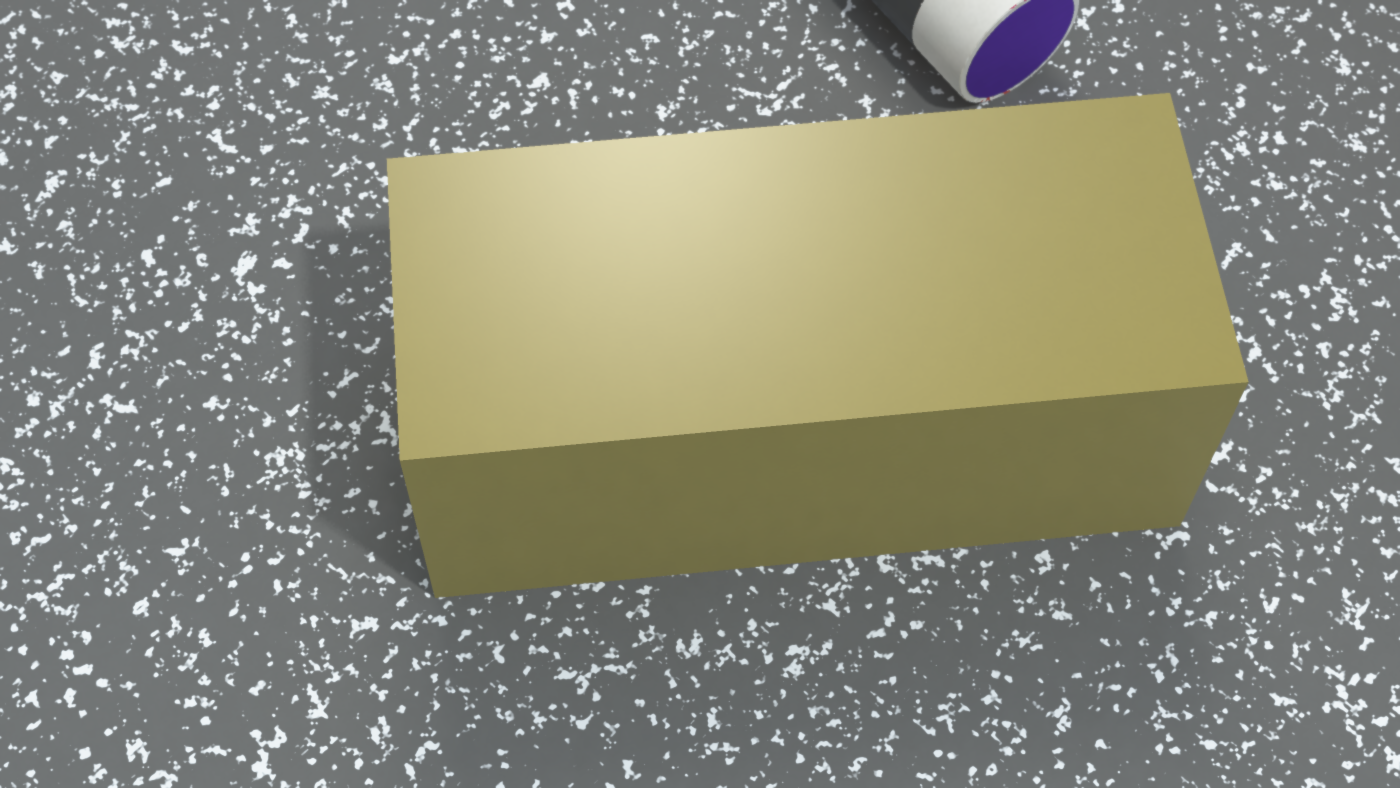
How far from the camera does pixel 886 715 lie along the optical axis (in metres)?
0.313

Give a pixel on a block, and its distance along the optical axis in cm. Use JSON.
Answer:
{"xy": [804, 342], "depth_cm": 29.1}

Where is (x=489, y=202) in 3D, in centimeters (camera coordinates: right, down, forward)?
(-3.0, -2.8, 30.2)

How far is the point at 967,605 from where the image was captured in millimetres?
322

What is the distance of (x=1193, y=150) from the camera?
0.364 metres

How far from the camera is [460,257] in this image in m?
0.298

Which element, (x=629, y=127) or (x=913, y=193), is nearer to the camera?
(x=913, y=193)

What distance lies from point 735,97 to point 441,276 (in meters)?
0.091

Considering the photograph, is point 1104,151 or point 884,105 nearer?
point 1104,151

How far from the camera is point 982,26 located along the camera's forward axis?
34.8 cm

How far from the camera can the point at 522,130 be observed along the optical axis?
0.365 metres

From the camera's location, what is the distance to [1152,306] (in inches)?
11.59

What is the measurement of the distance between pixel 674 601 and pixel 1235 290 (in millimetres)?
109

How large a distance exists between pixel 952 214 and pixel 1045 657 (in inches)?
2.73

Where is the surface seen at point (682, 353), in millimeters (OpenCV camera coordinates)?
(-2, -6, 290)

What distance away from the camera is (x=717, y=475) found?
0.971 ft

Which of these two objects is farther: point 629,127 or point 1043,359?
point 629,127

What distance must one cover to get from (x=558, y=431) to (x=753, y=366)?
28 mm
